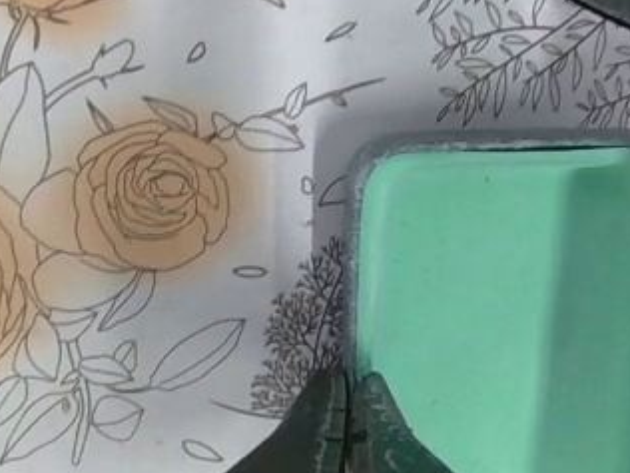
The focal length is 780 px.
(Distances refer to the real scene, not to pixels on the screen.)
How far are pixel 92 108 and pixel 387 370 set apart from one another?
72 mm

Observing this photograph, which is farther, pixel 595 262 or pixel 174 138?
pixel 595 262

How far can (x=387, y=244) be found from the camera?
145 mm

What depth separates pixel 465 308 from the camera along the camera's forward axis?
15.3cm

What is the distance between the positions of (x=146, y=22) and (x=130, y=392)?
6.5cm

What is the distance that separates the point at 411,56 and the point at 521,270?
0.155 feet

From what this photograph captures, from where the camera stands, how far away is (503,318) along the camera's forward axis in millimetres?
155

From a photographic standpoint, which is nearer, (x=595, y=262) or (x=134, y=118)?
(x=134, y=118)

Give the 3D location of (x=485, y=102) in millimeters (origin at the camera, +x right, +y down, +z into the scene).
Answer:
(32, -25, 148)

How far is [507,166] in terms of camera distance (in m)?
0.147

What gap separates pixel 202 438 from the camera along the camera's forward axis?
0.491 ft

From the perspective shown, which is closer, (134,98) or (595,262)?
(134,98)

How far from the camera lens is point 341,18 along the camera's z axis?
0.448 ft

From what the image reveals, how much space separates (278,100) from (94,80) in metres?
0.030

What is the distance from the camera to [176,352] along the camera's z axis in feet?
0.472

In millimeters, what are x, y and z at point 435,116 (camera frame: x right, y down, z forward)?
(23, -22, 146)

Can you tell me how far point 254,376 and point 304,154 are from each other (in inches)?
1.71

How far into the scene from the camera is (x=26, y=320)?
13.5cm

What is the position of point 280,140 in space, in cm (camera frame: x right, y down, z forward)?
(-0.6, -1.7, 13.9)

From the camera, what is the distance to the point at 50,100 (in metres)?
0.128

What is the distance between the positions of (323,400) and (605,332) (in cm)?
6.9
